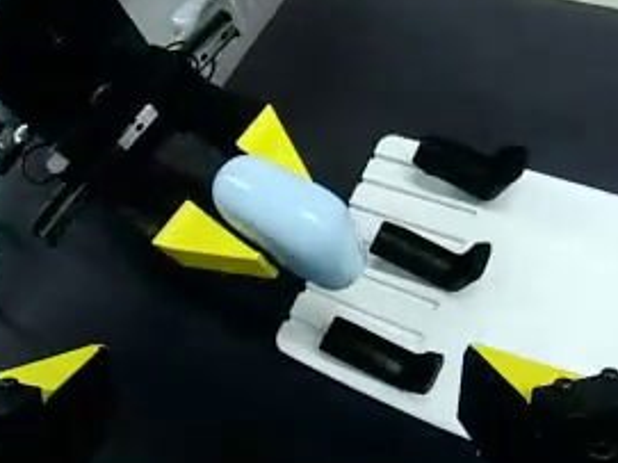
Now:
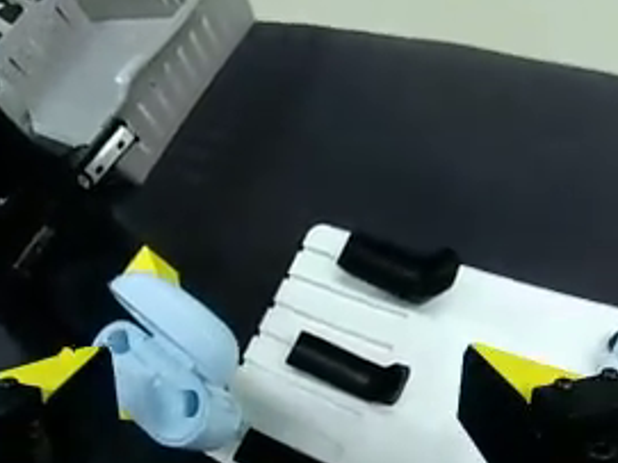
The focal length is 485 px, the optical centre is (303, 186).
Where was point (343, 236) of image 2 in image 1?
[412, 144]
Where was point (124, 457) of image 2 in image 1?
[193, 366]
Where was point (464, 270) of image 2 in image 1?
[528, 173]
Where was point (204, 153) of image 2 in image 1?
[269, 79]
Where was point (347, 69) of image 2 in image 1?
[404, 5]
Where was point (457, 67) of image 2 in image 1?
[506, 4]
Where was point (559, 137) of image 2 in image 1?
[602, 65]
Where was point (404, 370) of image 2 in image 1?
[485, 250]
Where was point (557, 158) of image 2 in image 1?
[602, 81]
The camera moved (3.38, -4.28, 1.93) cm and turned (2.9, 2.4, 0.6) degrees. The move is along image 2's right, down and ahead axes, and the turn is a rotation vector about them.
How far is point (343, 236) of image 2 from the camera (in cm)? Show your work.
Match in image 1: (412, 144)
Lens distortion: small
Corrected for the turn = (412, 144) rotated by (-2.9, -2.4, -0.6) degrees = (390, 168)
Shift in y = 168 - 236 = -68 px
Pixels from centre = 168 - 186 = -18 px
Depth = (focal length · move down - pixels from centre · move ahead) / shift = (485 · (-4.28) - (-18) · 1.93) / (-68) = (-2075.8 - (-34.74)) / (-68) = -2041.06 / (-68) = 30.0 cm
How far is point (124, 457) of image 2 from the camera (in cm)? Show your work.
Match in image 1: (193, 366)
Lens distortion: too large to triangulate
Estimated depth ≈ 25.6 cm
